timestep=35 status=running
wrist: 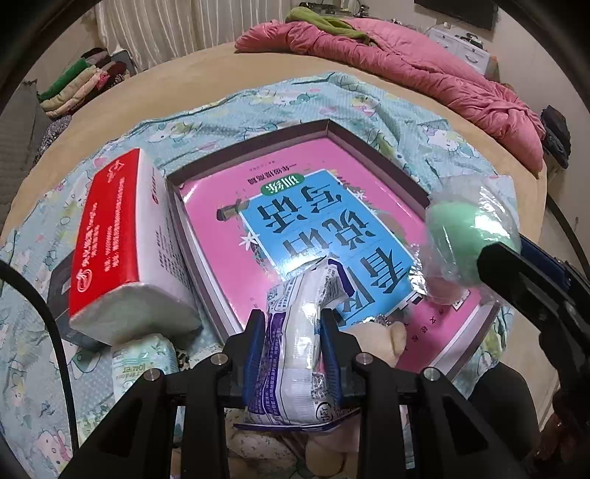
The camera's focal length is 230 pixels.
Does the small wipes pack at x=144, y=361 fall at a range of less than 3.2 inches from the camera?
nope
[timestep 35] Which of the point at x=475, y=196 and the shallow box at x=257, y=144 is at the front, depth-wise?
Should be the point at x=475, y=196.
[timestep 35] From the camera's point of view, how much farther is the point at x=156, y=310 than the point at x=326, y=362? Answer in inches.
That's about 1.3 inches.
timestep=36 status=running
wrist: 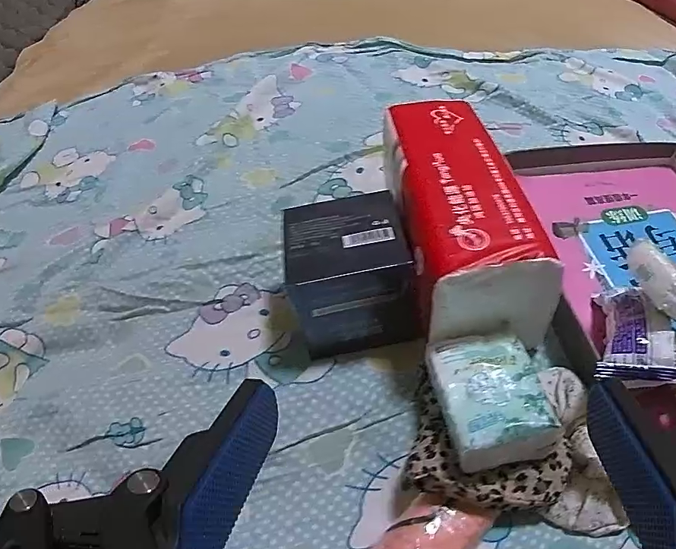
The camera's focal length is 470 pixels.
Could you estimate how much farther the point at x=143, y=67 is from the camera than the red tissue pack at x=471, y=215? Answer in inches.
Something like 13.3 inches.
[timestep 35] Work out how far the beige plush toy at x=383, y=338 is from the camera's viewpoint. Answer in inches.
Maybe 4.7 inches.
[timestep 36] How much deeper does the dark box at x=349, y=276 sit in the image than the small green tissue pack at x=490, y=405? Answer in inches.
Something like 2.0 inches.
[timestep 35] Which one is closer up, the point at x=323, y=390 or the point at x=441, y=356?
The point at x=323, y=390 is nearer the lens.
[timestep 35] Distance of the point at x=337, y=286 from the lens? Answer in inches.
Maybe 5.3 inches.
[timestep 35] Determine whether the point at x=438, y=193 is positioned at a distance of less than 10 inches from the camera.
yep
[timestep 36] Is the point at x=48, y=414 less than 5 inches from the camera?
nope
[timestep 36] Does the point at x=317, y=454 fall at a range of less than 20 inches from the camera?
yep
